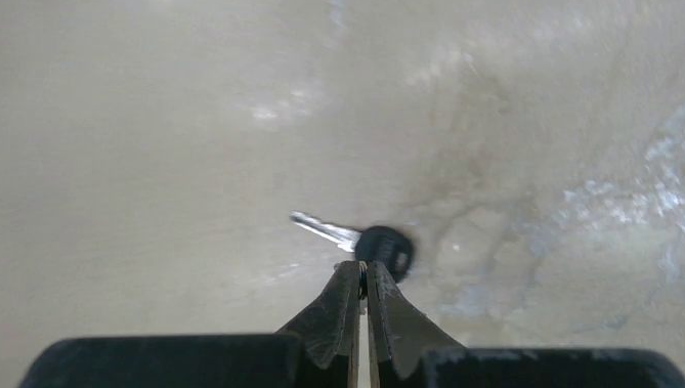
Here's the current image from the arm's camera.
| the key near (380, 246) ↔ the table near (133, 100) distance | 147 millimeters. |
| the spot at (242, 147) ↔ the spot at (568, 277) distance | 165 millimeters. |
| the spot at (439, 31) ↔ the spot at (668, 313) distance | 158 millimeters. |
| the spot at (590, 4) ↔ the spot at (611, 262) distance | 108 millimeters. |
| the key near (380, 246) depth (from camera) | 208 millimeters. |
